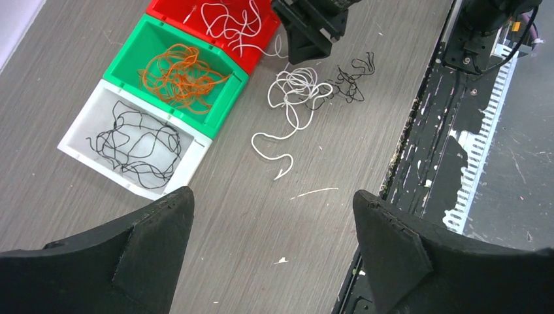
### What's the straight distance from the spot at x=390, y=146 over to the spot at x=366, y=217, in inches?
14.8 inches

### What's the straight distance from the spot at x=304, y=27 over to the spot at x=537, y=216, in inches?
18.1 inches

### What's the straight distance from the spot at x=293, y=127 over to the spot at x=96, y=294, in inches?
16.7 inches

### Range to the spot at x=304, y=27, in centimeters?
34.3 centimeters

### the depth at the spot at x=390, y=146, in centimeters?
46.7 centimeters

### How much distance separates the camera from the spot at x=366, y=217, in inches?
4.9 inches

